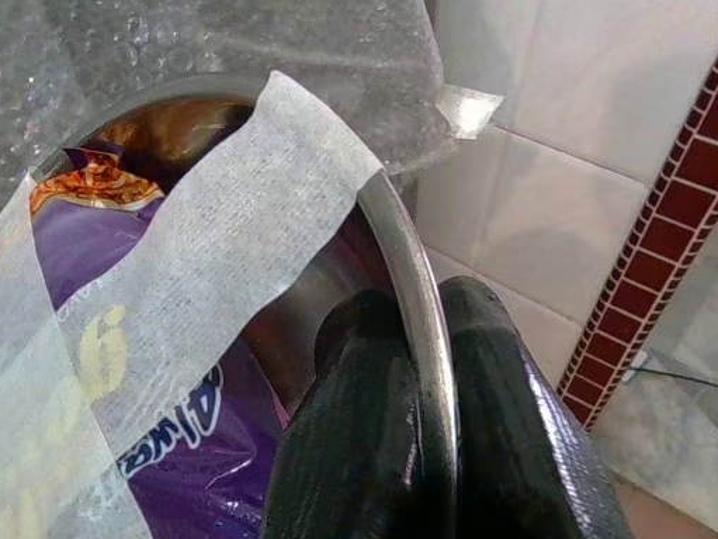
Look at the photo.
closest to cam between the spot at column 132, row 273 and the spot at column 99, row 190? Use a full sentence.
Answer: Comparing the spot at column 132, row 273 with the spot at column 99, row 190, the nearer to the camera is the spot at column 132, row 273.
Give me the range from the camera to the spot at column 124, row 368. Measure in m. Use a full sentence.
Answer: In camera coordinates, the spot at column 124, row 368 has a depth of 0.102 metres.
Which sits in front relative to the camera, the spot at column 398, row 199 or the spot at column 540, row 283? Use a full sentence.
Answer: When the spot at column 398, row 199 and the spot at column 540, row 283 are compared by distance to the camera, the closer is the spot at column 398, row 199.
